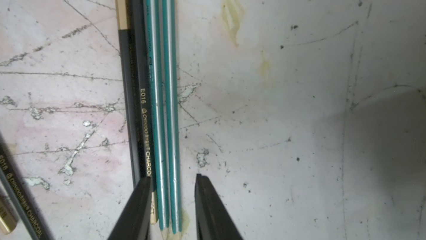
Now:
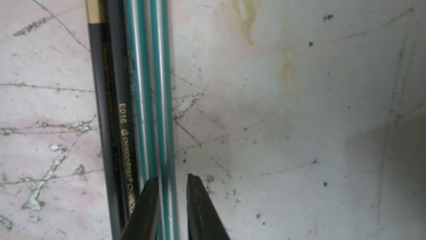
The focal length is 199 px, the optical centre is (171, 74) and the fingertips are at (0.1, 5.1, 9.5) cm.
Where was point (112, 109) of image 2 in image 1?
[133, 93]
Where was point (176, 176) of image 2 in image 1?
[179, 149]
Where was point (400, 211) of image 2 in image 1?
[360, 183]
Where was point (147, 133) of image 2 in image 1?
[159, 114]
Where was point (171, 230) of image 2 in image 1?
[175, 191]
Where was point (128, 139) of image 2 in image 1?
[146, 116]
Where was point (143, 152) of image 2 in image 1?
[156, 128]
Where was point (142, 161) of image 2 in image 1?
[155, 135]
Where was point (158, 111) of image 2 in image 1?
[167, 96]
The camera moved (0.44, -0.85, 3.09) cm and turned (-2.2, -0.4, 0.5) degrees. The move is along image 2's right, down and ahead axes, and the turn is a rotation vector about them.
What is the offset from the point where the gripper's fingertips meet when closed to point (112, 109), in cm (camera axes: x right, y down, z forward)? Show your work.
Match in image 1: (133, 93)
Lens distortion: small
With the camera's turn undone = (133, 93) rotated by (2.2, 0.4, -0.5) degrees = (135, 86)
Parallax in x = 135 - 112 = 23 px
Pixels from centre = 135 - 171 = -36 px
Depth = (focal length · move right - pixels from centre · move ahead) / parallax = (199 · 0.44 - (-36) · 3.09) / 23 = (87.56 - (-111.24)) / 23 = 198.8 / 23 = 8.6 cm
Right of the camera = (x - centre x) · depth / focal length = (112 - 171) · 8.6 / 199 = -2.5 cm
Down from the camera = (y - centre y) · depth / focal length = (109 - 74) · 8.6 / 199 = 1.5 cm
From the fingertips = (right, down, depth) - fingertips = (-2.5, 1.5, 8.6) - (0.1, 5.1, 9.5) = (-2.6, -3.6, -0.9) cm
Between the fingers? no
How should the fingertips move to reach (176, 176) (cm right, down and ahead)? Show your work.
Match in image 1: (179, 149)
Lens distortion: small
With the camera's turn undone = (179, 149) rotated by (2.2, 0.4, -0.5) degrees = (181, 140)
Parallax in y = 140 - 176 = -36 px
Pixels from centre = 140 - 74 = 66 px
Depth = (focal length · move down - pixels from centre · move ahead) / parallax = (199 · (-0.85) - 66 · 3.09) / (-36) = (-169.15 - 203.94) / (-36) = -373.09 / (-36) = 10.4 cm
Right of the camera ≈ 0.3 cm
Down from the camera ≈ 5.0 cm
From the fingertips = (right, down, depth) - fingertips = (0.3, 5.0, 10.4) - (0.1, 5.1, 9.5) = (0.2, -0.1, 0.9) cm
Between the fingers? maybe
